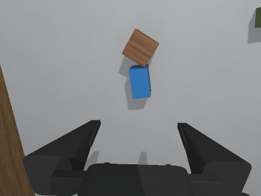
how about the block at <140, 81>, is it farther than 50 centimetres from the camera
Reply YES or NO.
NO.
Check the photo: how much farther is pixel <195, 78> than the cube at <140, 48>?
4.1 centimetres.
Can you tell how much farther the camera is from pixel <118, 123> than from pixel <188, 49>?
6.8 centimetres.
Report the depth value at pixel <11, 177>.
151.9 centimetres.
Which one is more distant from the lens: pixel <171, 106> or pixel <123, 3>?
Pixel <171, 106>.
